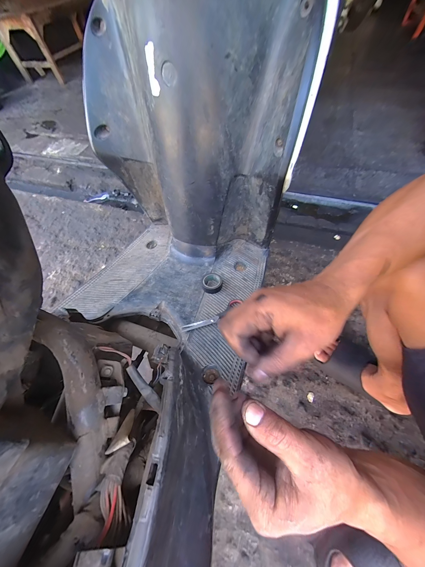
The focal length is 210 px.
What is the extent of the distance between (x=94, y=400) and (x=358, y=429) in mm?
648

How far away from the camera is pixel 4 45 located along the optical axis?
163.3cm

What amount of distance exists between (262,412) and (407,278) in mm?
272

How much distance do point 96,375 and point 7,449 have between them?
76 millimetres

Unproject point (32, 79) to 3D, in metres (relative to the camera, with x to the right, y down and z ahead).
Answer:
(-1.578, -1.786, 1.817)

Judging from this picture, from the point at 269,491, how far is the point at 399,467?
0.19m

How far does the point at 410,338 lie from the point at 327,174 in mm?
879

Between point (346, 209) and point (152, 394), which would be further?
point (346, 209)

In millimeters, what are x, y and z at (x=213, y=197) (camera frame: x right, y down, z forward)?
(3, -171, 414)

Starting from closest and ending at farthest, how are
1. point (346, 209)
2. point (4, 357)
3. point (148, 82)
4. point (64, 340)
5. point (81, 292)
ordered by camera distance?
1. point (4, 357)
2. point (64, 340)
3. point (148, 82)
4. point (81, 292)
5. point (346, 209)

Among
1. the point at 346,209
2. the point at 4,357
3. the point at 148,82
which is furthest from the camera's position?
the point at 346,209

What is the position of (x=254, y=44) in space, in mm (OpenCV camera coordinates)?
(58, -326, 283)

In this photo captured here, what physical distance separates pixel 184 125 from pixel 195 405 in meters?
0.43

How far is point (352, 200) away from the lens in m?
0.89

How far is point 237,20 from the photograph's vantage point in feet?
0.87

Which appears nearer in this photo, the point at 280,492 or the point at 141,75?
the point at 280,492

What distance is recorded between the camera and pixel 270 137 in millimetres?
326

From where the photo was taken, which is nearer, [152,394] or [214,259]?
[152,394]

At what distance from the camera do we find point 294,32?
0.886 ft

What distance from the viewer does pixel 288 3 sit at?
0.854 feet

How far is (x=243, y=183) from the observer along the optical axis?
0.41 metres

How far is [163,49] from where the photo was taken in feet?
0.92

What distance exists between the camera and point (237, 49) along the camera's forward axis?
27.8 cm
